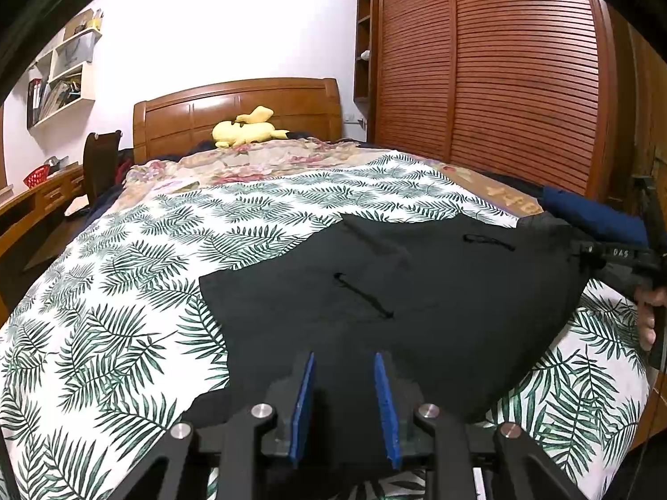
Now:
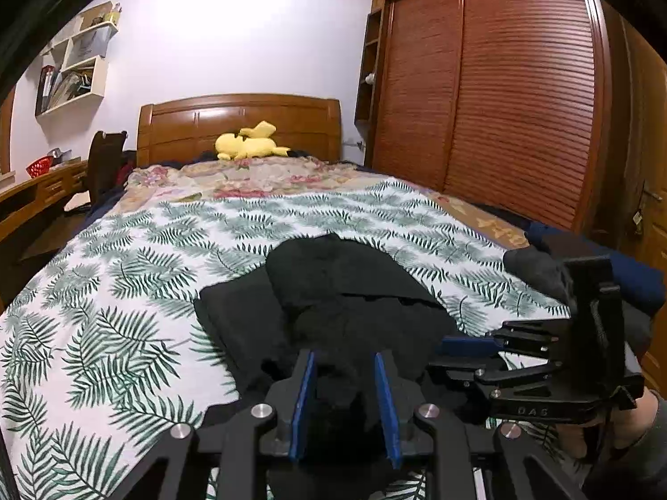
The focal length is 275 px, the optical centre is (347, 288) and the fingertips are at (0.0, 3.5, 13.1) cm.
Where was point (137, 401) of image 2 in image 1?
[122, 401]
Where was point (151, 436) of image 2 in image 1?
[133, 438]
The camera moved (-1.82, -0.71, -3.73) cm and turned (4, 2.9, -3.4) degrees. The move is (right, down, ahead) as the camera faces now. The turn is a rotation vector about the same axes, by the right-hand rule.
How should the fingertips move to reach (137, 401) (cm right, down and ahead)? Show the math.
In image 1: (122, 401)
Lens distortion: too large to triangulate
Depth by eye ≈ 19.2 cm
Right of the camera ≈ -20.6 cm
Down from the camera ≈ 11.0 cm
Offset = (right, down, depth) - fingertips = (-20.6, 11.0, 19.2) - (0.0, 3.5, 13.1) = (-20.6, 7.5, 6.1) cm
Between the fingers? no
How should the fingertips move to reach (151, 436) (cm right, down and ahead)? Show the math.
In image 1: (133, 438)
Lens distortion: too large to triangulate
Depth by eye ≈ 16.4 cm
Right of the camera ≈ -16.8 cm
Down from the camera ≈ 12.6 cm
Offset = (right, down, depth) - fingertips = (-16.8, 12.6, 16.4) - (0.0, 3.5, 13.1) = (-16.8, 9.1, 3.3) cm
Between the fingers? no
